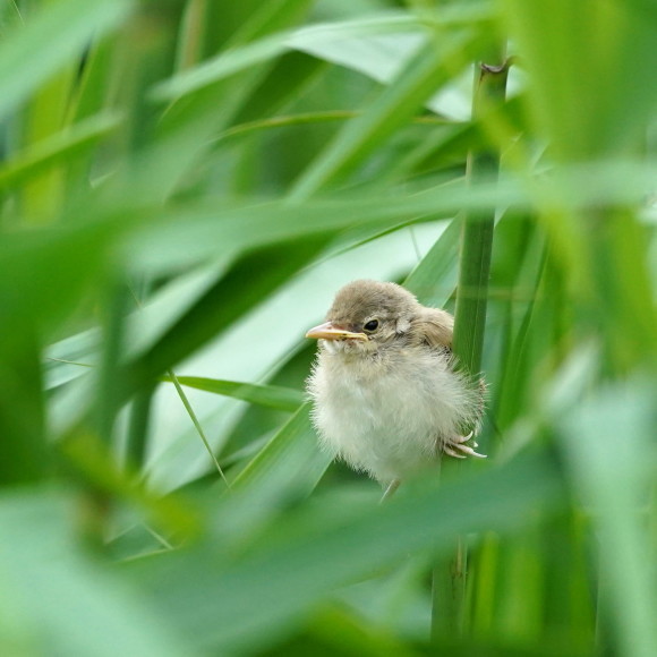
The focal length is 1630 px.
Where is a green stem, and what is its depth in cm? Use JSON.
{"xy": [468, 326], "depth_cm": 38.0}
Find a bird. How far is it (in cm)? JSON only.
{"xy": [390, 384], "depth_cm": 49.0}
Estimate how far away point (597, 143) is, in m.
0.310
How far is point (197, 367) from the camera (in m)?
0.506
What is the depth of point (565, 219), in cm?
30.9
